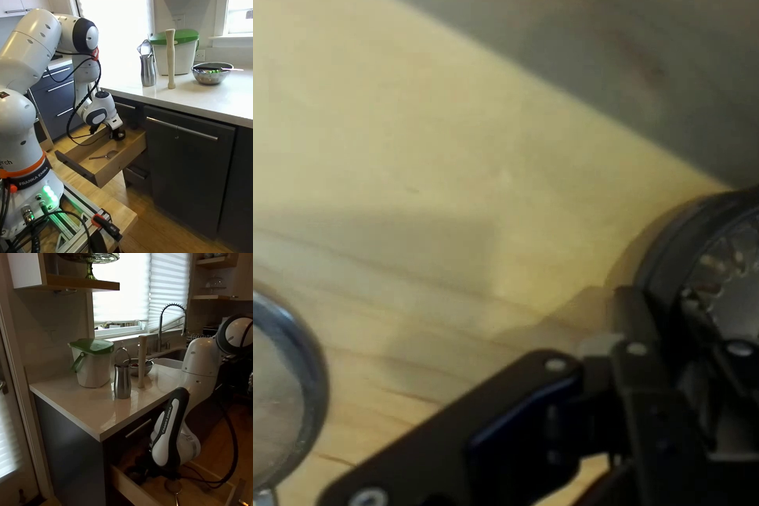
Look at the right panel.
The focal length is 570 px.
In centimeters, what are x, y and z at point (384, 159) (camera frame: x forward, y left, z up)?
(15.6, 3.2, 2.5)

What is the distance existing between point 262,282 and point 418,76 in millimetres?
68

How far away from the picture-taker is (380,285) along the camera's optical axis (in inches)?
6.51

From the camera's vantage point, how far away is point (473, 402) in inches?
4.23

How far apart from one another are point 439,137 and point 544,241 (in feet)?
0.14

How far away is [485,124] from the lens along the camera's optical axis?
0.16 metres

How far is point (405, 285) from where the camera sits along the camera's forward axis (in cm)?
16.7

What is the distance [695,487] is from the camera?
0.08 meters

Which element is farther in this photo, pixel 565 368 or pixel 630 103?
pixel 630 103

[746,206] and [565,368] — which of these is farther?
[746,206]

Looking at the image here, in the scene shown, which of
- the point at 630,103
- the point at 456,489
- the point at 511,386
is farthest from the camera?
the point at 630,103

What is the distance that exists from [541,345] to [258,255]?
0.281ft

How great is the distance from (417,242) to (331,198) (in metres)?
0.03

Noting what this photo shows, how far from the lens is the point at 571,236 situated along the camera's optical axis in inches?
6.89

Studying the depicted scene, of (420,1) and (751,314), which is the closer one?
(420,1)

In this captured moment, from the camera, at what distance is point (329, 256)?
160mm

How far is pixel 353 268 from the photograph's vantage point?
16.2 centimetres

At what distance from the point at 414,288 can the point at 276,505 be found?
0.08 metres

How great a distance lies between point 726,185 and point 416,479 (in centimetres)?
13.8

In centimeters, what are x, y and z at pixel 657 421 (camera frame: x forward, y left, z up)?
(9.3, -2.5, -2.8)

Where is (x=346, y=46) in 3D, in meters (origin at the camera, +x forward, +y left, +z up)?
(0.147, 0.039, 0.051)

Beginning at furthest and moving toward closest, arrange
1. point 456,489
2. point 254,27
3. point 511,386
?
point 254,27 > point 511,386 > point 456,489

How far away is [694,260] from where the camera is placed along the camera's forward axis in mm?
154
